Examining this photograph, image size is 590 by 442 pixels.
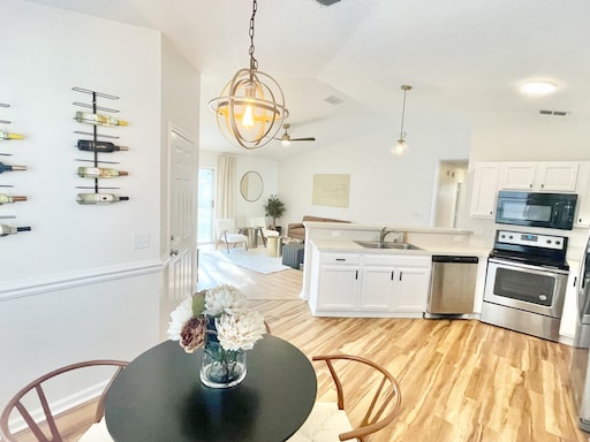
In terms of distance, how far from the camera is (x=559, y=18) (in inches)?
77.2

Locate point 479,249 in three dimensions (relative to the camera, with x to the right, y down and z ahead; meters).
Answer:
(2.39, 0.36, 4.09)

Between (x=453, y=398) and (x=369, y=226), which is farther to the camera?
(x=369, y=226)

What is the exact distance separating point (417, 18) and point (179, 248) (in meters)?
2.69

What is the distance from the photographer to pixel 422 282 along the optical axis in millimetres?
3826

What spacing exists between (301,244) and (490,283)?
362cm

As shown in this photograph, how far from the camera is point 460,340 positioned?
335 centimetres

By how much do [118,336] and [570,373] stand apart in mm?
3558

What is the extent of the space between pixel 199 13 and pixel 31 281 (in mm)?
1990

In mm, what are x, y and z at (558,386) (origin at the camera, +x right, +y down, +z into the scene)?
(2156, 1353, 2597)

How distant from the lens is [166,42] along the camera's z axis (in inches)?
90.5

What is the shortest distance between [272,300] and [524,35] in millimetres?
3738

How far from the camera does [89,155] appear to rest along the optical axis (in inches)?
79.4

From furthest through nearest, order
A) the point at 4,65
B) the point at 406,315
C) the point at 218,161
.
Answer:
the point at 218,161, the point at 406,315, the point at 4,65

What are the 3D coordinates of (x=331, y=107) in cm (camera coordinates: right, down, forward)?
(64, -201, 555)

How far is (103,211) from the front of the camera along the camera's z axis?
211cm

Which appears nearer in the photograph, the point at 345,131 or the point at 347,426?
the point at 347,426

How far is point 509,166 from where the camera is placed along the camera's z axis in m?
3.87

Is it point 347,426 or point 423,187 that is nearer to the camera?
point 347,426

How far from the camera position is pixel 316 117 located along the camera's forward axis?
20.3 feet

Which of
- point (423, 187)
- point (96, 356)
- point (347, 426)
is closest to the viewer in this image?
point (347, 426)

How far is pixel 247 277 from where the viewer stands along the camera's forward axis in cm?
548

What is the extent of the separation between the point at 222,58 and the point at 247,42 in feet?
1.10
